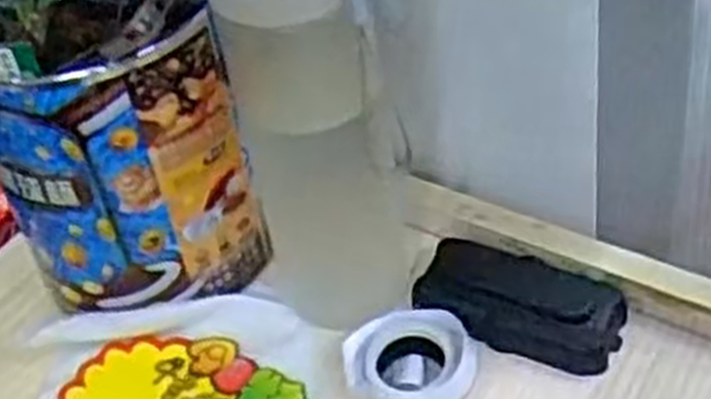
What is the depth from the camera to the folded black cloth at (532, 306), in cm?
55.7
